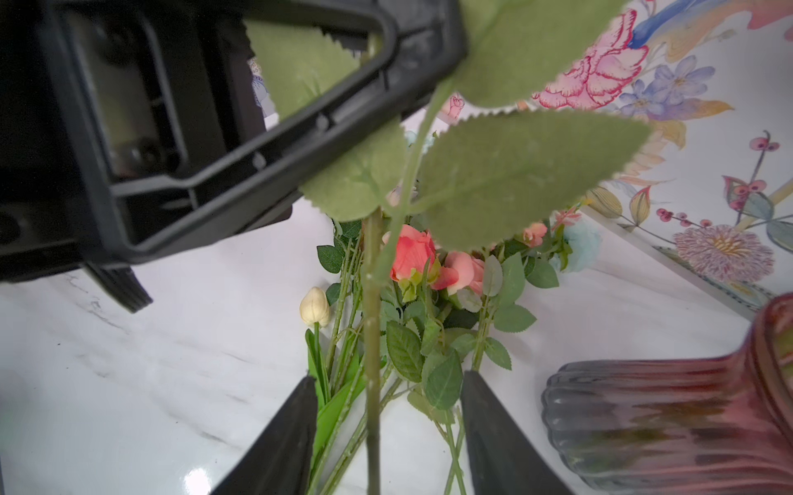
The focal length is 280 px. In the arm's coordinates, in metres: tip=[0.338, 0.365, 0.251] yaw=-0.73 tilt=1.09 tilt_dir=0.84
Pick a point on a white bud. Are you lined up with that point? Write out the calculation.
White bud: pixel (315, 307)
Spot straight below the gripper: (386, 432)
Offset right in the image ≈ -0.084 m
Offset up in the image ≈ 0.109 m
Image right, in the arm's axes = (cos(yaw), sin(yaw)) = (cos(-0.73), sin(-0.73)) = (0.745, -0.667)
Image up, in the arm's axes = (-sin(yaw), cos(yaw)) = (0.667, 0.745)
Move = offset right × image right + offset up × image up = -0.084 × (0.745, -0.667) + 0.109 × (0.667, 0.745) = (0.010, 0.137) m
New position = tip + move = (0.338, 0.365) + (0.010, 0.137) = (0.348, 0.502) m
Length of the move = √(0.010² + 0.137²) = 0.137 m
Lined up (within 0.02 m)? 0.137 ≥ 0.02, so no
